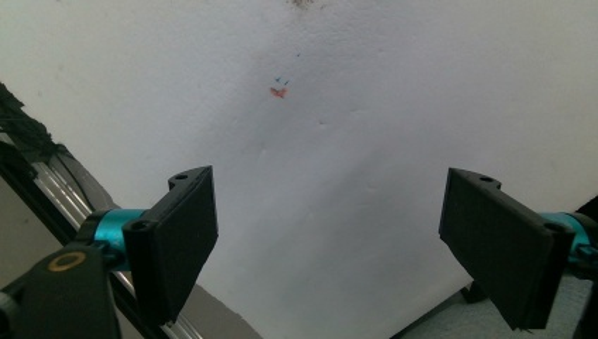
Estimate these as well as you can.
<question>For this photo, is the spot at column 216, row 293 or the spot at column 150, row 286 closer to the camera?</question>
<answer>the spot at column 150, row 286</answer>
<question>Estimate the real-world distance between the spot at column 148, row 202 and the spot at column 566, row 181. In centimeters, please.</question>
<answer>about 20.8 centimetres</answer>
<question>Using depth, how far is the spot at column 216, row 293 from the spot at column 155, row 254 (centimeters)?</question>
<answer>about 12.7 centimetres</answer>
<question>Checking: how far is the spot at column 155, row 254 from my camera right now (centimeters)?</question>
<answer>about 6.6 centimetres</answer>
<question>What is the depth value of the spot at column 566, row 181 (centimeters)?</question>
<answer>about 12.7 centimetres</answer>
